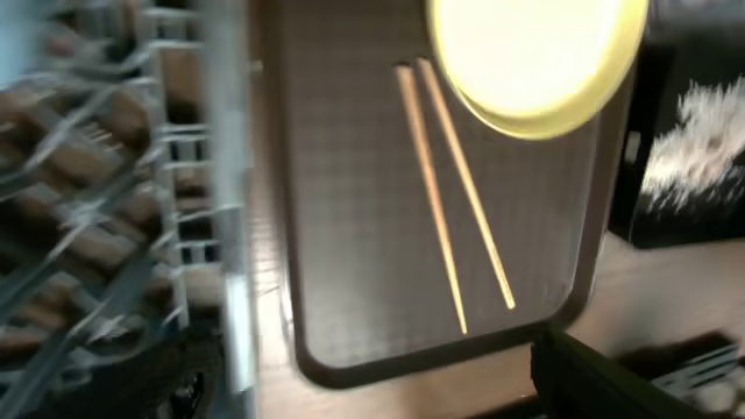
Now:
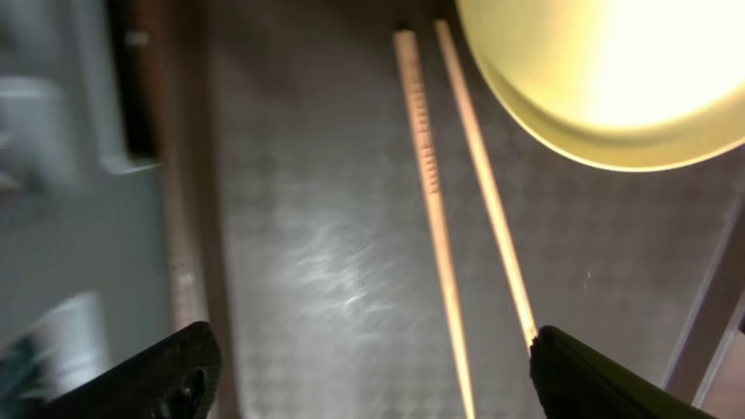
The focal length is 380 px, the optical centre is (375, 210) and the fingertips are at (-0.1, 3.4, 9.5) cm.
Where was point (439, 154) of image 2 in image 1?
[430, 141]
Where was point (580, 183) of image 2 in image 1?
[509, 152]
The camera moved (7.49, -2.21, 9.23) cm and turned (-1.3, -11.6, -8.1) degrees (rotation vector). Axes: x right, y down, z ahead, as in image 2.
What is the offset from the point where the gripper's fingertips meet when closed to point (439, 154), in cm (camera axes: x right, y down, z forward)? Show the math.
Same point in image 1: (430, 141)
Lens distortion: small
Corrected for the turn = (430, 141) rotated by (1.3, 11.6, 8.1) degrees = (523, 143)
Disparity in x = 523 - 439 = 84 px
Pixels from centre = 523 - 375 = 148 px
Depth = (focal length × move right - pixels from centre × move ahead) / disparity = (380 × 7.49 - 148 × 9.23) / 84 = (2846.2 - 1366.04) / 84 = 1480.16 / 84 = 17.6 cm
Right of the camera = (x - centre x) × depth / focal length = (439 - 375) × 17.6 / 380 = 3.0 cm
Down from the camera = (y - centre y) × depth / focal length = (154 - 210) × 17.6 / 380 = -2.6 cm
From the fingertips = (right, down, depth) - fingertips = (3.0, -2.6, 17.6) - (-0.1, 3.4, 9.5) = (3.1, -6.0, 8.1) cm
Between the fingers? no
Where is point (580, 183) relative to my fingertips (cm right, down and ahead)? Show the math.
Same point in image 1: (509, 152)
Lens distortion: small
Corrected for the turn = (509, 152) rotated by (1.3, 11.6, 8.1) degrees = (613, 164)
Disparity in x = 613 - 580 = 33 px
Pixels from centre = 613 - 375 = 238 px
Depth = (focal length × move right - pixels from centre × move ahead) / disparity = (380 × 7.49 - 238 × 9.23) / 33 = (2846.2 - 2196.74) / 33 = 649.46 / 33 = 19.7 cm
Right of the camera = (x - centre x) × depth / focal length = (580 - 375) × 19.7 / 380 = 10.6 cm
Down from the camera = (y - centre y) × depth / focal length = (183 - 210) × 19.7 / 380 = -1.4 cm
From the fingertips = (right, down, depth) - fingertips = (10.6, -1.4, 19.7) - (-0.1, 3.4, 9.5) = (10.7, -4.8, 10.2) cm
Between the fingers? no
